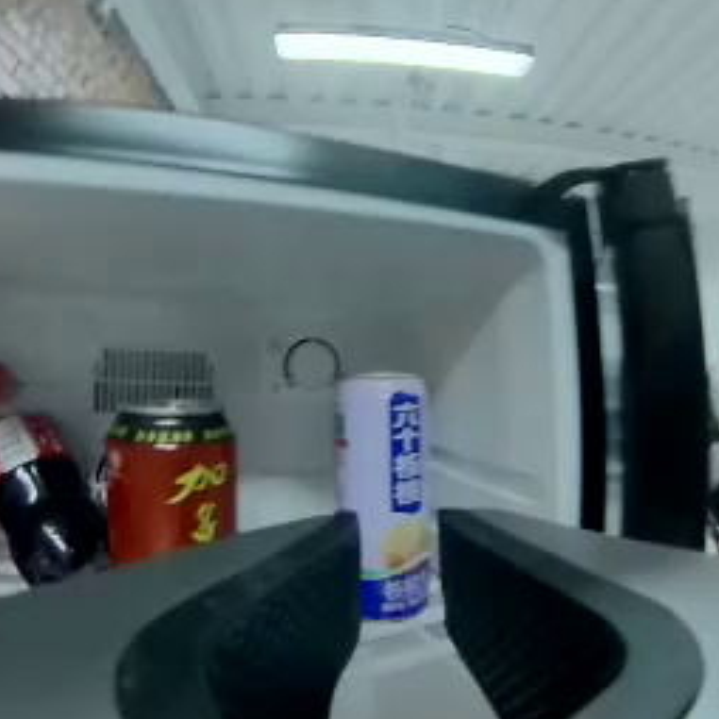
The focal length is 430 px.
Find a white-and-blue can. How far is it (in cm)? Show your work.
Location: (383, 493)
Opposite edges: (343, 499), (425, 494)
Apparent size = √((425 - 343)² + (499 - 494)²) = 82 px
True size ≈ 4.8 cm
Depth = focal length × true size / apparent size = 430 × 4.8 / 82 = 25.2 cm
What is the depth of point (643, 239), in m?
0.181
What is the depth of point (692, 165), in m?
3.230
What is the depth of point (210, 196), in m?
0.142
